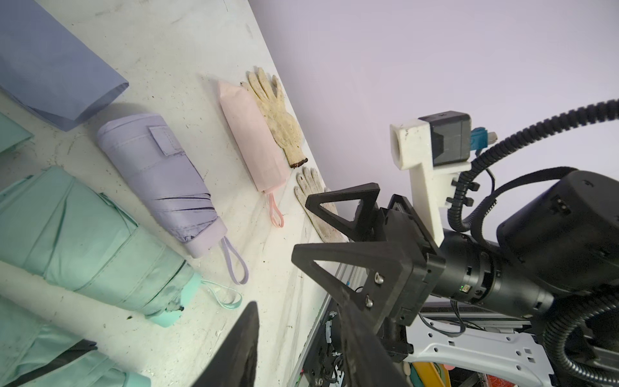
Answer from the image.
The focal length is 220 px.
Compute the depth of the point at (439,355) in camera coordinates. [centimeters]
34.9cm
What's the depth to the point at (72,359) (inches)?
5.8in
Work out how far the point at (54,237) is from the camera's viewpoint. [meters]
0.151m
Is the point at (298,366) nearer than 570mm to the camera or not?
yes
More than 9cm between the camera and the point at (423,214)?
yes
